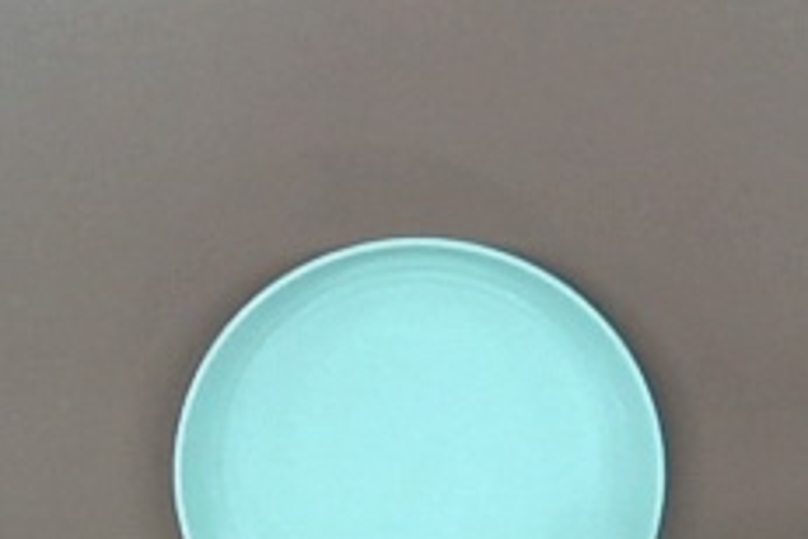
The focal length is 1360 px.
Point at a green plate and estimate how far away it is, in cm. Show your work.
Position in the image: (417, 474)
Opposite edges: (173, 474), (666, 474)
Apparent size = 666 - 173 = 493 px
True size ≈ 19.9 cm
Depth = focal length · true size / apparent size = 1360 · 19.9 / 493 = 54.9 cm
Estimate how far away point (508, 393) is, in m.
0.559
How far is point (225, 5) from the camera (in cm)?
53.9
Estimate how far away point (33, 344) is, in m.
0.566
